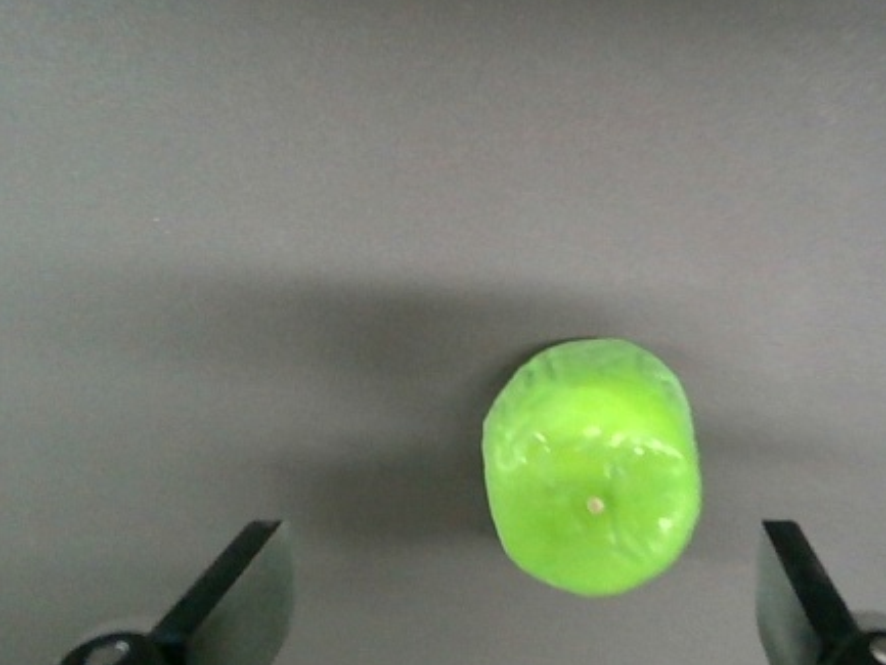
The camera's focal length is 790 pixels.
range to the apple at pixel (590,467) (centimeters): 21
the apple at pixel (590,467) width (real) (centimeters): 6
